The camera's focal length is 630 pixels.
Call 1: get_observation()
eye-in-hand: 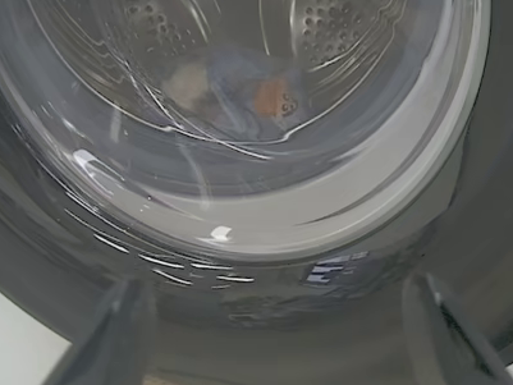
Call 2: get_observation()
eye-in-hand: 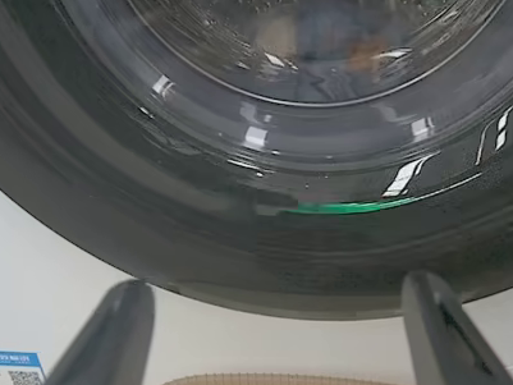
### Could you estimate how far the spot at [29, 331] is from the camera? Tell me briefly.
Somewhere near 0.498 m.

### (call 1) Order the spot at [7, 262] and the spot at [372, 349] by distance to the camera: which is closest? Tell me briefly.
The spot at [372, 349], it seems.

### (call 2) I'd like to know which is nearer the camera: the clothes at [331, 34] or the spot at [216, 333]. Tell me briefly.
Going with the clothes at [331, 34].

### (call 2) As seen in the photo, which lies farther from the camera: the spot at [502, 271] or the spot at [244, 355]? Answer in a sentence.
The spot at [244, 355] is deeper.

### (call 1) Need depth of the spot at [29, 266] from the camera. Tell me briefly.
Roughly 0.438 m from the viewpoint.

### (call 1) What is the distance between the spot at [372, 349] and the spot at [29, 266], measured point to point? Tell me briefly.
Approximately 0.241 m.

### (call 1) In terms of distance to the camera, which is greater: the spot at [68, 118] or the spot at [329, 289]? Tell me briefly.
Looks like the spot at [68, 118].

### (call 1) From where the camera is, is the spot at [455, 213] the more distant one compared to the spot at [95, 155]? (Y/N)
N

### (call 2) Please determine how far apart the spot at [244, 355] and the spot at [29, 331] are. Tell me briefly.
roughly 0.169 m

